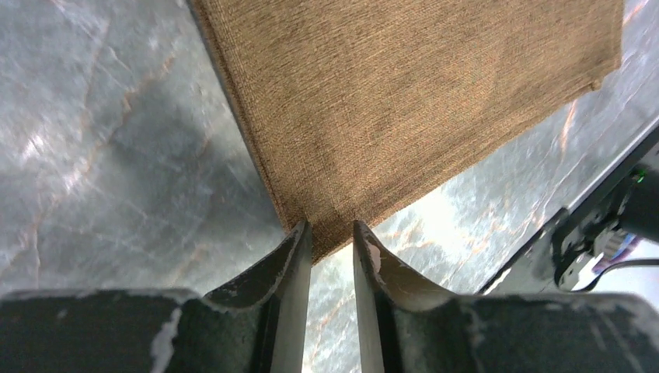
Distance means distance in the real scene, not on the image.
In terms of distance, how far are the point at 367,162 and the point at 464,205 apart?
0.087 meters

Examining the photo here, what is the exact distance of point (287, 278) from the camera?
86mm

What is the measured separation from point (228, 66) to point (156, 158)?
4.0 centimetres

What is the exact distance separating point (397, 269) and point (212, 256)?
0.267 ft

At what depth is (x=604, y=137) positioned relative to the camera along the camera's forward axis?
27.7 cm

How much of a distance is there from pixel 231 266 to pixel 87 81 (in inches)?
3.33

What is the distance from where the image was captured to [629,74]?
26.2cm

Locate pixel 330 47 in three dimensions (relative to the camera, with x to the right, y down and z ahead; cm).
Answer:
(-0.2, -5.5, 13.2)

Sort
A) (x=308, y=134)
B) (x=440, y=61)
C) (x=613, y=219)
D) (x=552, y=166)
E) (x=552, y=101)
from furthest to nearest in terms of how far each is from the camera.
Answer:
(x=613, y=219) → (x=552, y=166) → (x=552, y=101) → (x=440, y=61) → (x=308, y=134)

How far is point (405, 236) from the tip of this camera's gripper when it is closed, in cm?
6.1

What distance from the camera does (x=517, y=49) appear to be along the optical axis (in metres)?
0.184

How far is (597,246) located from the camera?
314mm

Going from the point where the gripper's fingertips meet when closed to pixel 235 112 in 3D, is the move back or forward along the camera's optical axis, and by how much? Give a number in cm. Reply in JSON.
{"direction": "back", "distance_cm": 2.7}

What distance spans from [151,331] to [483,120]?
194 millimetres

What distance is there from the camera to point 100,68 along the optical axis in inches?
3.91

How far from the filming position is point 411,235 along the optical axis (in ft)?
0.639

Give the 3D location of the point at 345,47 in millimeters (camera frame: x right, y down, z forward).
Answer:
(4, -57, 135)

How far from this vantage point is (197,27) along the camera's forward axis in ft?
0.355

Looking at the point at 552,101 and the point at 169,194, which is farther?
the point at 552,101

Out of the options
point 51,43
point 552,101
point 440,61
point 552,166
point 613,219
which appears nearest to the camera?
point 51,43

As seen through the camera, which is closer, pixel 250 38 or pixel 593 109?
pixel 250 38

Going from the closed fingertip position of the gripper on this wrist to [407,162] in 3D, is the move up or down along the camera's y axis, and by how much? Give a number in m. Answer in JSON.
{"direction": "up", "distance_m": 0.032}

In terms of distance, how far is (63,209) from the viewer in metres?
0.106

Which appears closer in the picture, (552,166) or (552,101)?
(552,101)

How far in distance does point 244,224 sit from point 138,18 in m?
0.080

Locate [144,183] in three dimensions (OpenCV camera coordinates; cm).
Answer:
(-6.6, -0.2, 11.5)

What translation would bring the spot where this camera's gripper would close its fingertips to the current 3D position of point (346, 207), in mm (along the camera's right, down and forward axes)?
(7, -9, 11)
